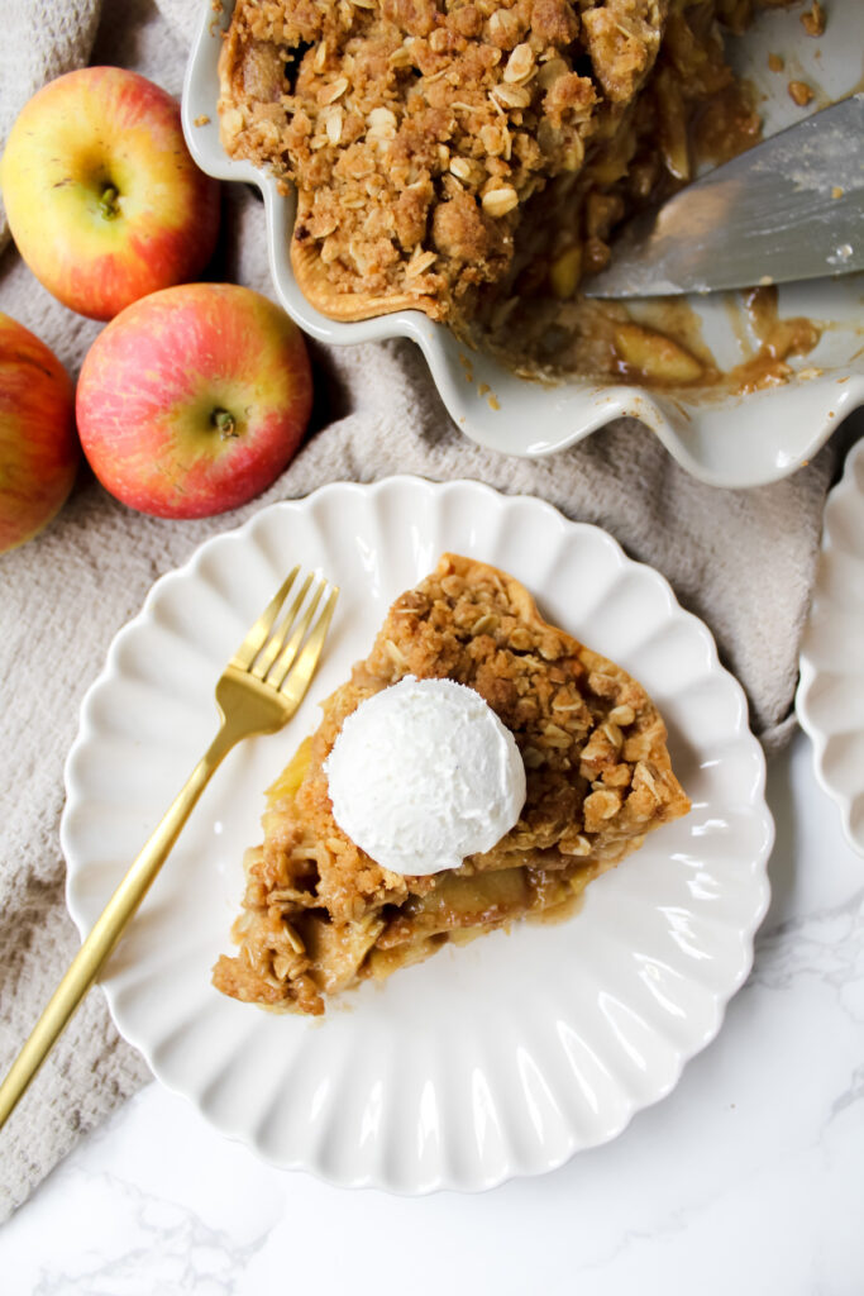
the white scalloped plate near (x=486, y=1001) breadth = 21.4 cm.
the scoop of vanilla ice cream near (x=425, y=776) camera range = 41.2 cm.
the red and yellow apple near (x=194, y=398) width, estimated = 7.6 cm.
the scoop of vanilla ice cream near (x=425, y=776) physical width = 5.4 cm.
